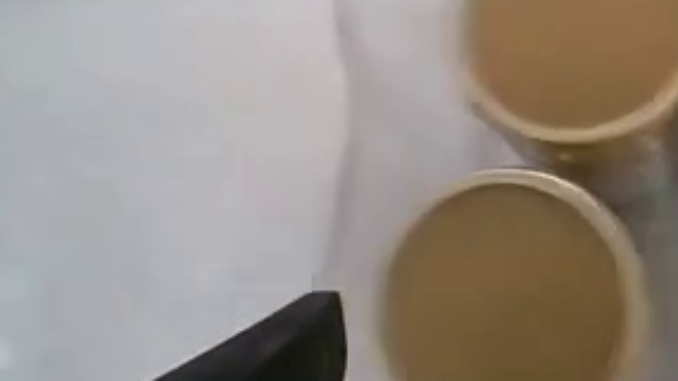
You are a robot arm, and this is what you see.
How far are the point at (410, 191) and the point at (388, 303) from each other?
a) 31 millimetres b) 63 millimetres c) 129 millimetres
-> c
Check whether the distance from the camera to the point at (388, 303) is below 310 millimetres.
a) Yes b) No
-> a
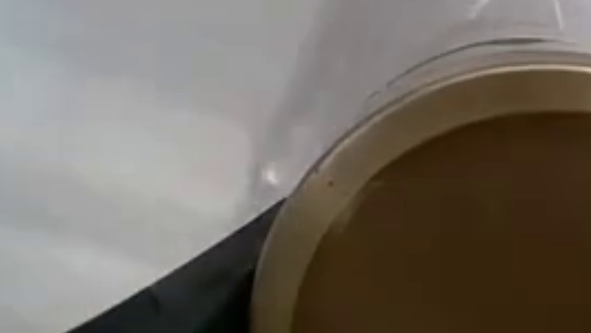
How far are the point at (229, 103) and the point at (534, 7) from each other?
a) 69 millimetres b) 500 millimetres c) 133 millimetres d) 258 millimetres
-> c
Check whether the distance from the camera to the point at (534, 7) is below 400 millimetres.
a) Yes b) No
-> a
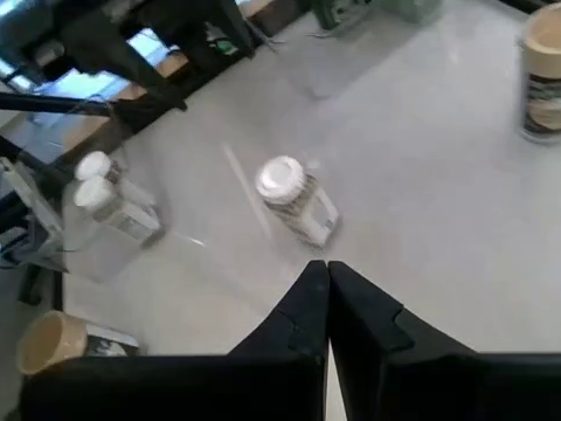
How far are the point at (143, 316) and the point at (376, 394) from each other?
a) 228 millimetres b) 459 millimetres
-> b
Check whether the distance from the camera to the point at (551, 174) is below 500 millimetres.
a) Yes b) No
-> a
